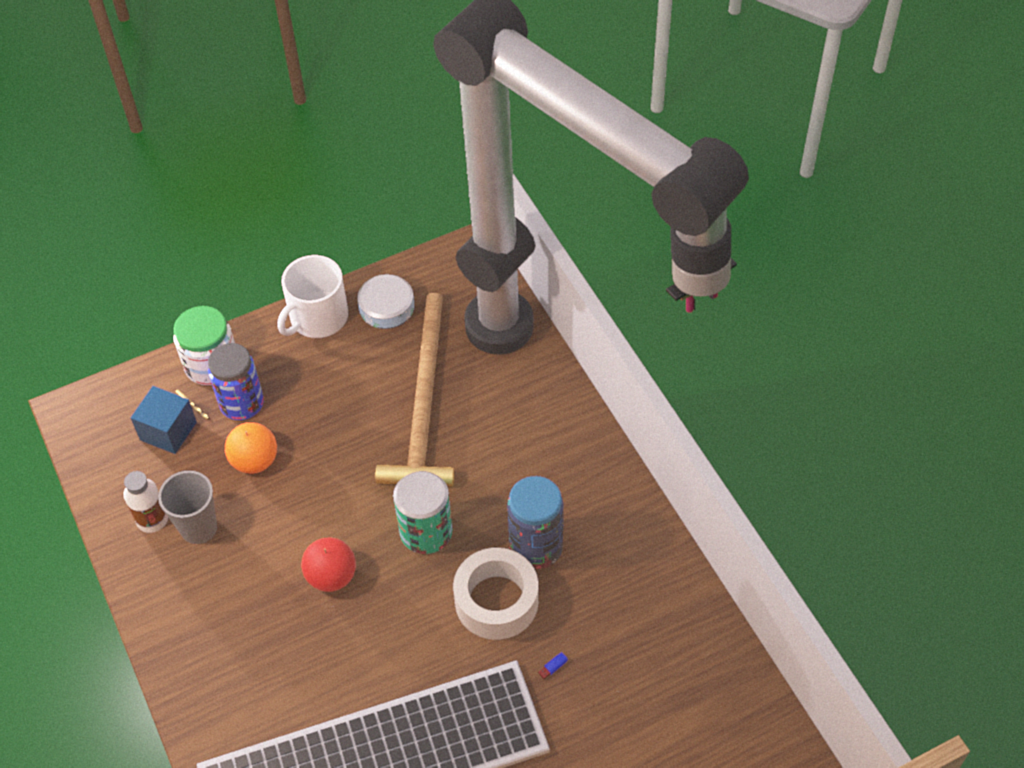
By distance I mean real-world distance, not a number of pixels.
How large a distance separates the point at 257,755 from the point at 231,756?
3.4cm

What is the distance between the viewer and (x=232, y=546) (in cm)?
215.7

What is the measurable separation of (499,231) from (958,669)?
1.246 meters

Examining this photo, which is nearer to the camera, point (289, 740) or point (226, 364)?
point (289, 740)

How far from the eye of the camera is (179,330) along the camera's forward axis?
224.9 cm

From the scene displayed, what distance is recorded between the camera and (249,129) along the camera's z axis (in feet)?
11.537

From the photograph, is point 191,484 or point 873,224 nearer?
point 191,484

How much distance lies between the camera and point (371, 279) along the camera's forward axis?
2.375 meters

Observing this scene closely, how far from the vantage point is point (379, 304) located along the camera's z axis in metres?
2.348

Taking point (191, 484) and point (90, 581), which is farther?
point (90, 581)

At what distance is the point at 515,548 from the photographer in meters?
2.097

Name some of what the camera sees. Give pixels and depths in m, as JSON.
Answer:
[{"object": "hammer", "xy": [421, 404], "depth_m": 2.254}, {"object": "can", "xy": [386, 301], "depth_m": 2.351}]

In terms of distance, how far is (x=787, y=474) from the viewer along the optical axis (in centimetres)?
296.9

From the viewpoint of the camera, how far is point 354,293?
2405 millimetres

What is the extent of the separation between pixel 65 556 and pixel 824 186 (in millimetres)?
1779

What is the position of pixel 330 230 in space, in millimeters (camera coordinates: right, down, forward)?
(-396, -335, 3341)

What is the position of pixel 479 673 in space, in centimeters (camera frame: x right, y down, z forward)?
(-4.3, 38.3, 202.6)

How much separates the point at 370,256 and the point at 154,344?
0.492m
